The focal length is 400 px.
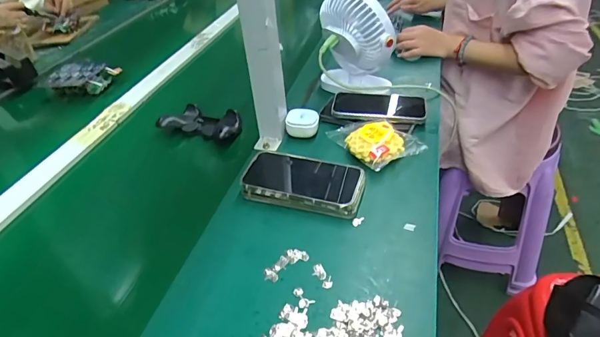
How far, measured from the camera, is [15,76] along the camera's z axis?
37.53 inches

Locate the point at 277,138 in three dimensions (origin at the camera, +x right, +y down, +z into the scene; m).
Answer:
(-0.038, -0.051, 0.684)

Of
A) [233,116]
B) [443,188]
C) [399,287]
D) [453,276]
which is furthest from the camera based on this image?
[453,276]

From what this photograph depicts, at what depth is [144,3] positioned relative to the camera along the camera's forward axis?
1.53 metres

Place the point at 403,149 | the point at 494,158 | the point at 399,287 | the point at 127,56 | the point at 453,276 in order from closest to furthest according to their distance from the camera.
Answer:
1. the point at 399,287
2. the point at 403,149
3. the point at 494,158
4. the point at 453,276
5. the point at 127,56

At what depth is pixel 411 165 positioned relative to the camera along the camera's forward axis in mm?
601

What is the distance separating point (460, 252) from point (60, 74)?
1.18 m

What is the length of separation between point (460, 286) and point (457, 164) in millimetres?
514

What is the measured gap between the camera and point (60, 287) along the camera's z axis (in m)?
0.85

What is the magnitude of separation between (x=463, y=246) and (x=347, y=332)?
0.91 metres

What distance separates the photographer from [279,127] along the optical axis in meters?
0.67

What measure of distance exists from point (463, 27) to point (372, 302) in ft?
2.26

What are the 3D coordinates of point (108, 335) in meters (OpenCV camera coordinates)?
(-0.412, 0.359, 0.860)

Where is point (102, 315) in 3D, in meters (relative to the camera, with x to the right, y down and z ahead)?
(-0.432, 0.321, 0.875)

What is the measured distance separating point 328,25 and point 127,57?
1.36 metres

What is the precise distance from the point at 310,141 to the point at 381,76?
0.745ft

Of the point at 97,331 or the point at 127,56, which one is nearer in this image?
the point at 97,331

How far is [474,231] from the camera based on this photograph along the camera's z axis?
1474 millimetres

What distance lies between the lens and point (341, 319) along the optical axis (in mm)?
413

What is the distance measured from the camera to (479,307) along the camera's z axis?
132.9 cm

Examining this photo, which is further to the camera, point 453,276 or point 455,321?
point 453,276

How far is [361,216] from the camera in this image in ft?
1.72
